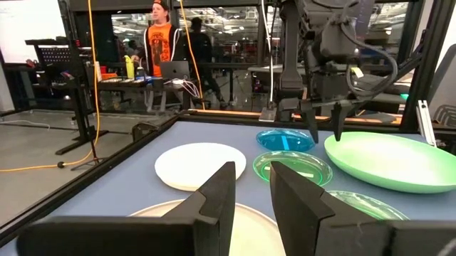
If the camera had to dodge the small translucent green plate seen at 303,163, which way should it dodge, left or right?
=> Left.
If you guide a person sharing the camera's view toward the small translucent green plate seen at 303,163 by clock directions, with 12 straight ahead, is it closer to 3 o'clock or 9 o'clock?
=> 3 o'clock.
